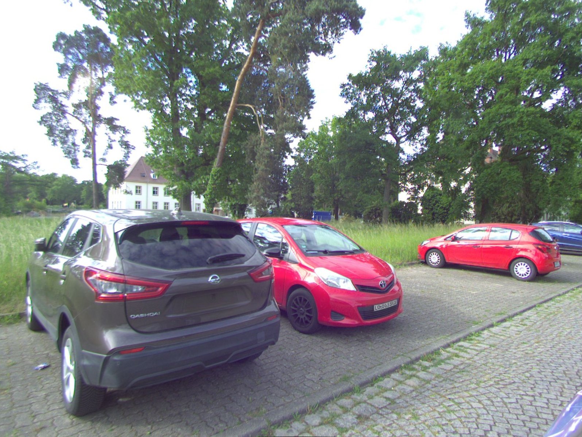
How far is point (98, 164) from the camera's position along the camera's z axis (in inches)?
1592

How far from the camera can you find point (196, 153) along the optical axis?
3003 centimetres

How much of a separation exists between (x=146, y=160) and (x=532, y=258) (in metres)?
29.6

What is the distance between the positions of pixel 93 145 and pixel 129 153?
3.69 meters

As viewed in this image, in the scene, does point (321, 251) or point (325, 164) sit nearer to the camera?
point (321, 251)

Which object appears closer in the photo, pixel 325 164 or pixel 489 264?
pixel 489 264

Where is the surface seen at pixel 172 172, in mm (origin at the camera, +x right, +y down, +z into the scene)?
(-9562, -3544, 29283)

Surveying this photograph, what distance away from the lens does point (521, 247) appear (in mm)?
9595

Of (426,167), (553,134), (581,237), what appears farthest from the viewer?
(553,134)

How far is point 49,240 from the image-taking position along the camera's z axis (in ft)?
14.3

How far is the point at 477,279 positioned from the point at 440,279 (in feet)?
4.01

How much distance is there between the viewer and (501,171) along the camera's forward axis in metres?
35.5

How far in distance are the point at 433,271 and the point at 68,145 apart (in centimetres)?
4331

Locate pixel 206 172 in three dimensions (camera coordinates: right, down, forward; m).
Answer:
(-7.10, -3.75, 30.33)

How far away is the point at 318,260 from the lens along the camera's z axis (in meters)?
4.98

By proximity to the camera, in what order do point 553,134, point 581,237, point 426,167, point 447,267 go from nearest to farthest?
point 447,267 → point 581,237 → point 426,167 → point 553,134

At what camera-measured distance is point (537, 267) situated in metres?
9.33

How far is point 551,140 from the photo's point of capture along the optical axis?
35543mm

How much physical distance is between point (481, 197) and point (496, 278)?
29618 mm

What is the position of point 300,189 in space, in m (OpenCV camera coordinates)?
(1.48, -4.43, 57.78)

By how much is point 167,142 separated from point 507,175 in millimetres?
31416

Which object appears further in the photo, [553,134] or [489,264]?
[553,134]

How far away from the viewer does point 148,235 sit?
319 cm
